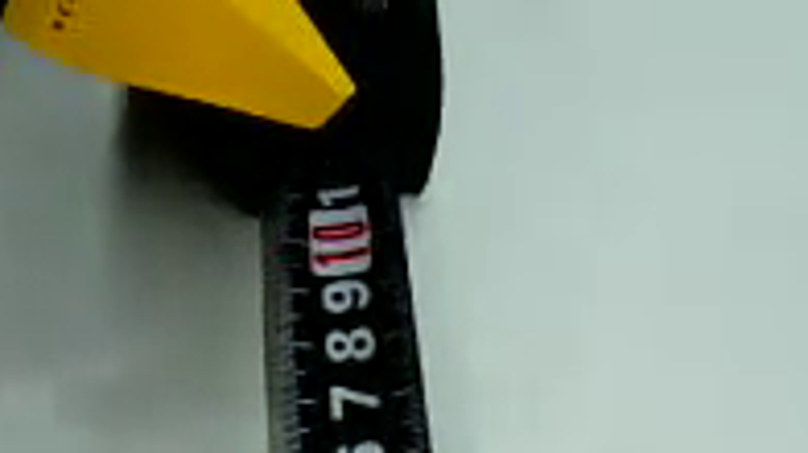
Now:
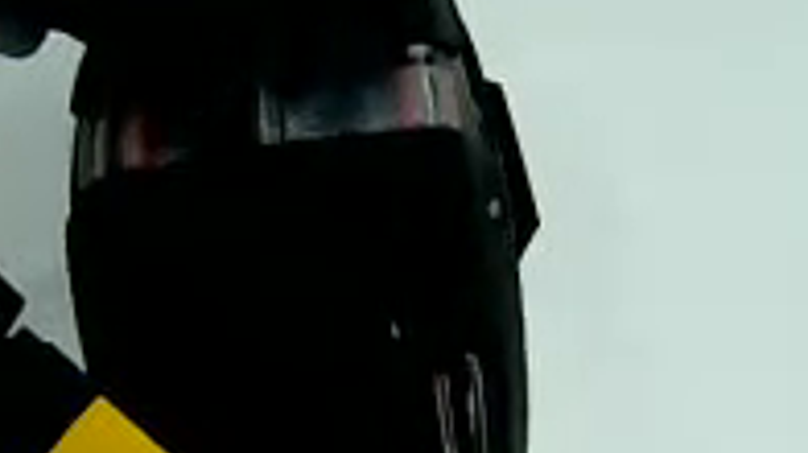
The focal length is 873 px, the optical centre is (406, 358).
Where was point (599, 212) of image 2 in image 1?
out of view
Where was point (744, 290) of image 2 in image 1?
out of view
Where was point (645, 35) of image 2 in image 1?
out of view
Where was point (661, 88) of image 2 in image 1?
out of view
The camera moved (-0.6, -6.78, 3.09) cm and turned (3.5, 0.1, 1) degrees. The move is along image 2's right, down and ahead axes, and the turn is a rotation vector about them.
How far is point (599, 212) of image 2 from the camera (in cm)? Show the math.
Same point in image 1: out of view, so can't triangulate
Depth by eye ~ 17.9 cm
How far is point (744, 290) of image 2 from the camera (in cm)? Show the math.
Same point in image 1: out of view, so can't triangulate
Depth by eye ~ 16.8 cm
